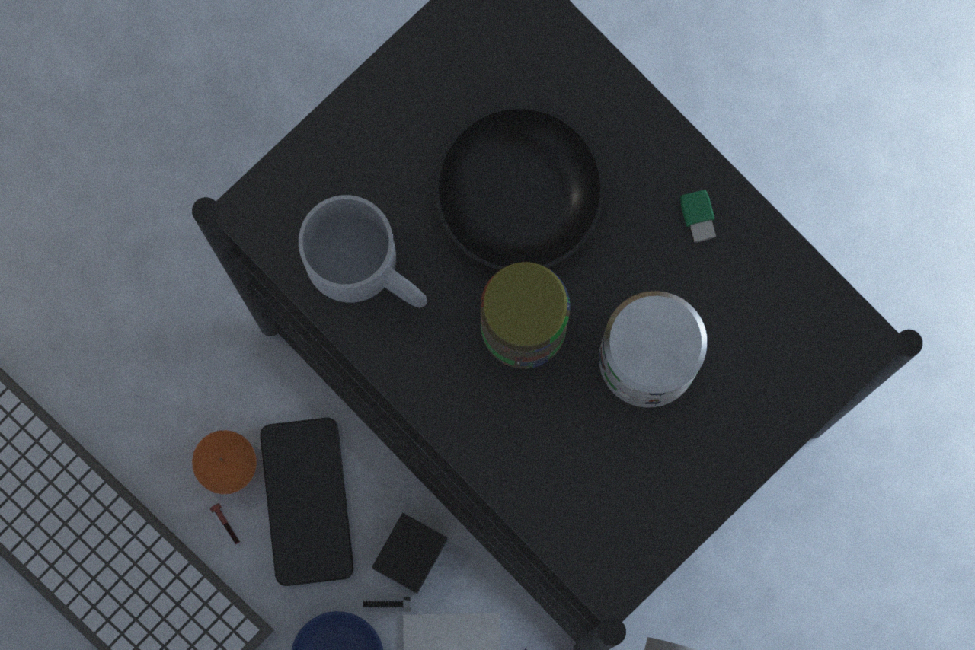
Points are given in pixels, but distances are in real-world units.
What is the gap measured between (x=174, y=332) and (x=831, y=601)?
27.24 inches

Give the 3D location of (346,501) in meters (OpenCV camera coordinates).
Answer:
(-0.137, 0.172, 2.960)

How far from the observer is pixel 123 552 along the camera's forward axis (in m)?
2.95

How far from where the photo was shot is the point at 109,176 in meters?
3.01

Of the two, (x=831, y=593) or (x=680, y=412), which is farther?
(x=831, y=593)

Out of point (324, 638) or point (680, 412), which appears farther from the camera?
point (324, 638)

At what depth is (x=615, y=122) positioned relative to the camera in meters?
2.31

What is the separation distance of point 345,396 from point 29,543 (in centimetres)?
33.6

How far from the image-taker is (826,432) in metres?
2.98

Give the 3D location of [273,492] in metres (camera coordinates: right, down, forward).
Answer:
(-0.207, 0.163, 2.960)

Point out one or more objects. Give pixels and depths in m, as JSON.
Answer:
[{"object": "phone", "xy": [306, 501], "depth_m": 2.959}, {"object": "plug", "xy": [698, 215], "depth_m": 2.293}]

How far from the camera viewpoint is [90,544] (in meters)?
2.94

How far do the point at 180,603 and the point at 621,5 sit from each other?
73.2 centimetres

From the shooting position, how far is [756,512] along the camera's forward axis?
2.96m

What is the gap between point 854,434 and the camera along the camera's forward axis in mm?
2975

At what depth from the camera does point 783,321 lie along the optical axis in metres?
2.29

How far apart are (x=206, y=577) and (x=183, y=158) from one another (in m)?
0.41
